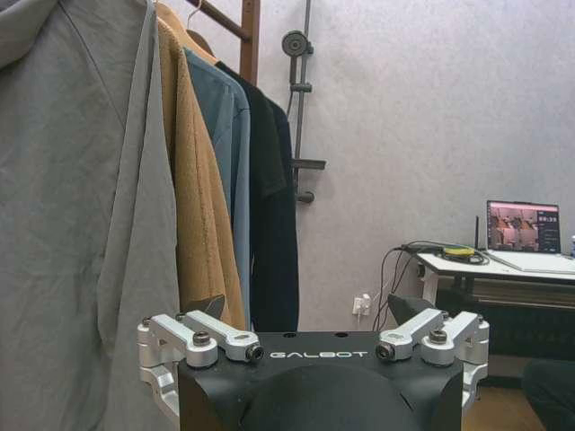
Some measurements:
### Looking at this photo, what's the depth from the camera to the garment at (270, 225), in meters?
0.715

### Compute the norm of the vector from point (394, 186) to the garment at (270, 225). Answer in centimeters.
109.2

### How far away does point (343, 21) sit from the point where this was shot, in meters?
1.558

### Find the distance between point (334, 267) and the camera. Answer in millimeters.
1669

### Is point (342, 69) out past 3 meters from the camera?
no

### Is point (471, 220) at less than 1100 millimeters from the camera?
no

